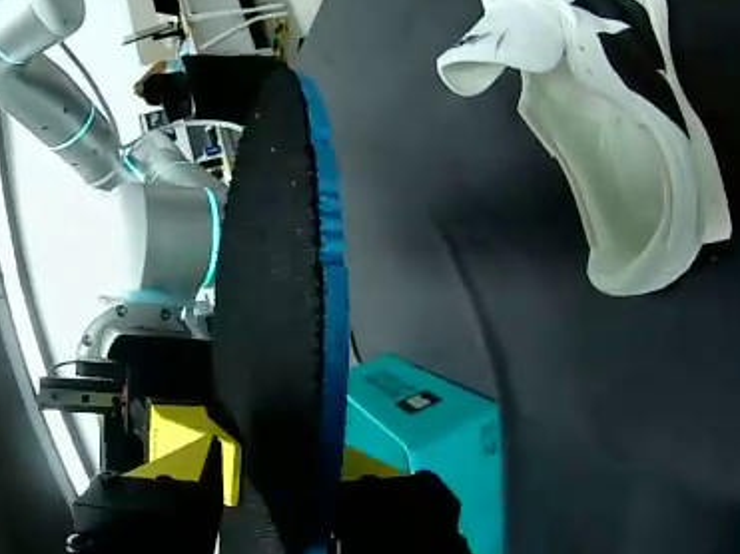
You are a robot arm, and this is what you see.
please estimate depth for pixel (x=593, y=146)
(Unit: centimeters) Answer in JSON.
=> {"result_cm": 22.8}
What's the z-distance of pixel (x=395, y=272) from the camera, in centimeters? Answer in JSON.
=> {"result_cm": 72.5}
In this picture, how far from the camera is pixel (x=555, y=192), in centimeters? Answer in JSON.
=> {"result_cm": 35.8}
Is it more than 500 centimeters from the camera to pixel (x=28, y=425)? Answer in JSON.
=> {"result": false}
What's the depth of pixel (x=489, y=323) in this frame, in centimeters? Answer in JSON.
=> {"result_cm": 51.3}
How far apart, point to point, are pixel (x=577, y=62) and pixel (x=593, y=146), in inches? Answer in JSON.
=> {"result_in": 2.3}
